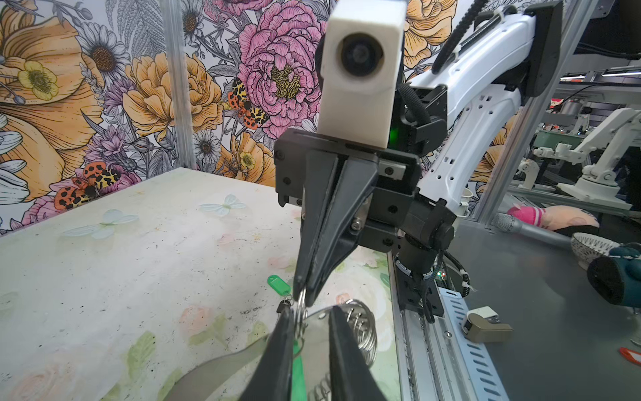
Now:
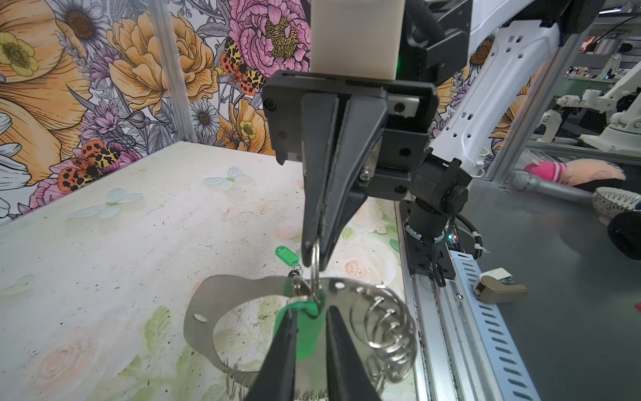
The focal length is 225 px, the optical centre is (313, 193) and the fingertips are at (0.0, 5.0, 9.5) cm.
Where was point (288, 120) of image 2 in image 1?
[294, 169]
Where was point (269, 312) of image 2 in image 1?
[257, 343]
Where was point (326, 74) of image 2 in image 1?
[330, 136]
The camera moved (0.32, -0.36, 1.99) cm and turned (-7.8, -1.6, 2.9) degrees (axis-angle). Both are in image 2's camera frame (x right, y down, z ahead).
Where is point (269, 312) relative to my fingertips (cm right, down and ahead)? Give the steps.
Match in image 1: (257, 343)
Lens distortion: small
Without the rotation = (257, 343) rotated by (7.8, 1.6, -2.9) degrees = (274, 304)
Shift in y = 304 - 312 = -8 px, too small to triangulate
Depth: about 30.4 cm
Right of the camera: about -6.0 cm
Down from the camera: about 15.1 cm
Offset = (right, down, depth) - fingertips = (-6.0, 15.1, 30.4) - (0.0, 5.0, 9.5) = (-6.0, 10.1, 20.9) cm
If I closed now, would that point be between the fingertips? no
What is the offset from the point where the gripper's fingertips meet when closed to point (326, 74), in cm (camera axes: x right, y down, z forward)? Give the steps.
Match in image 1: (330, 136)
Lens distortion: small, but non-square pixels can throw off triangulation
Depth: about 13.8 cm
Right of the camera: about 0.8 cm
Down from the camera: about -6.9 cm
Offset = (right, down, depth) - fingertips = (0.8, -6.9, 13.8) - (0.0, 5.0, 9.5) = (0.8, -11.9, 4.3) cm
If I closed now, would that point be between the fingertips? no
